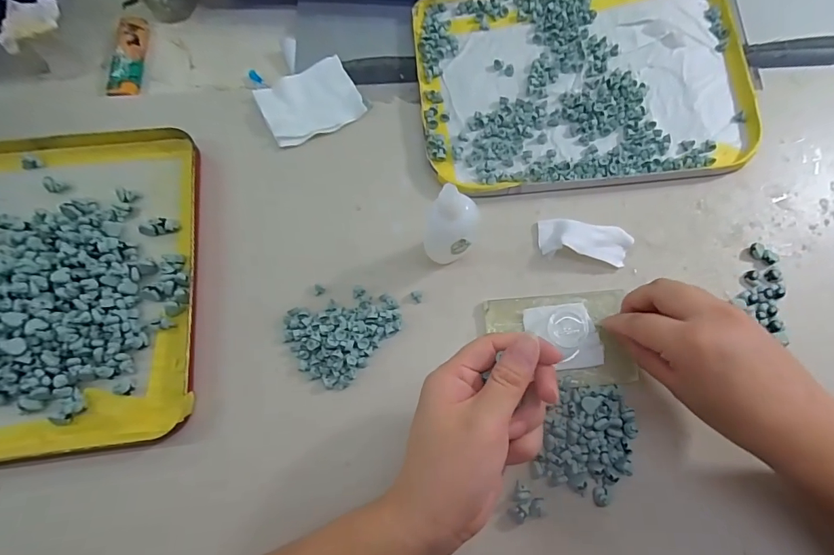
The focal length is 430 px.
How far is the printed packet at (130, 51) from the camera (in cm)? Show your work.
Opposite edges: (135, 16), (122, 96)
Real size ≈ 7.0 cm
Apparent size = √((135 - 122)² + (96 - 16)²) = 81 px
Depth = focal length × real size / apparent size = 430 × 7.0 / 81 = 37.2 cm
